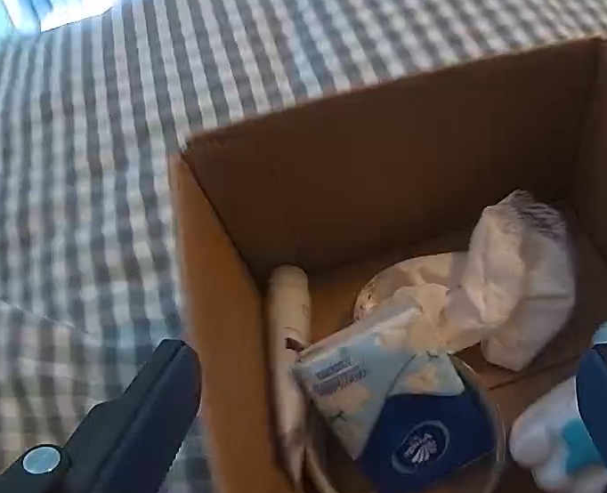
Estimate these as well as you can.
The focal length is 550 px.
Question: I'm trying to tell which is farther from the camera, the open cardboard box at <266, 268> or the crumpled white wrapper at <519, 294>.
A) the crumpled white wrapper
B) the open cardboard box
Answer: B)

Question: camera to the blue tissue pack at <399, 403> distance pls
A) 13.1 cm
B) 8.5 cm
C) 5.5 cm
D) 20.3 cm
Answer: D)

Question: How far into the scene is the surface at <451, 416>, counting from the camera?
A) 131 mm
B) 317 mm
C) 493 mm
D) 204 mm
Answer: D)

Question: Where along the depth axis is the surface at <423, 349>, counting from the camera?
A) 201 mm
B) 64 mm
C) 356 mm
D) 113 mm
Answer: A)

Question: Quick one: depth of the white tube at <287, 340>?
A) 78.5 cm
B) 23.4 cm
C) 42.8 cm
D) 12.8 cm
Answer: B)

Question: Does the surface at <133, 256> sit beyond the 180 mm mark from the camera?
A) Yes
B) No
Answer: A)

